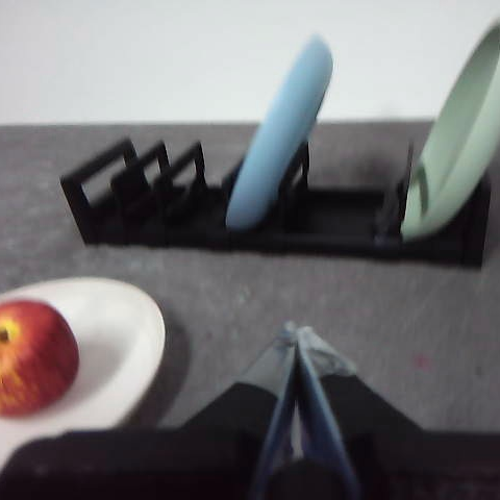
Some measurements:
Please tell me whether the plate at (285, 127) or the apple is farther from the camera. the plate
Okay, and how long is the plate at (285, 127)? 0.177 m
